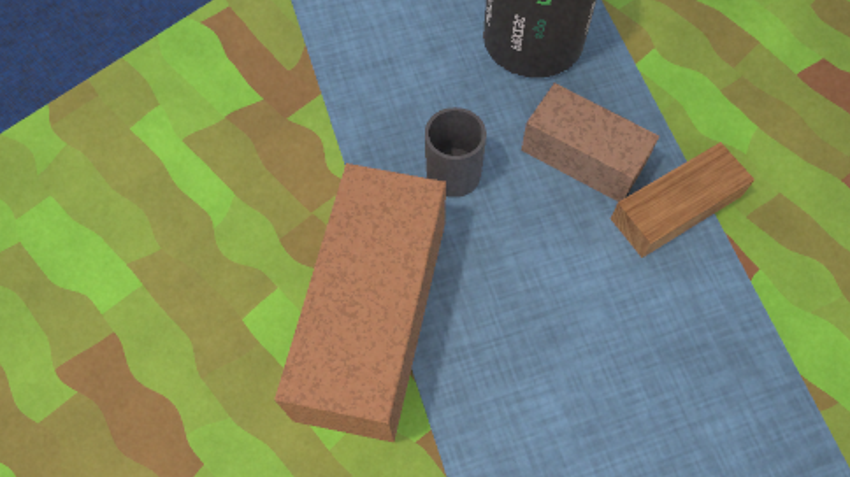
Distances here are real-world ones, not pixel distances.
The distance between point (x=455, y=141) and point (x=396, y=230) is 103 mm.
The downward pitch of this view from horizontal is 64 degrees.
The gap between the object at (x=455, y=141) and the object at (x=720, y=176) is 90 mm.
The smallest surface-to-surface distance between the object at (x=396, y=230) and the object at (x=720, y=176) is 109 mm.
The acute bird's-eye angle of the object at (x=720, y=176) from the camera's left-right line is 32 degrees.
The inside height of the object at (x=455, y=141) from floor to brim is 42 mm.
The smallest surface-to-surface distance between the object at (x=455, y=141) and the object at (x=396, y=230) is 20 mm.
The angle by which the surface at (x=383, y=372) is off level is 0 degrees.
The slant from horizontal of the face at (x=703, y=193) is 0 degrees.
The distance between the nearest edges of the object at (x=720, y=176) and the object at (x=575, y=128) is 4 mm.
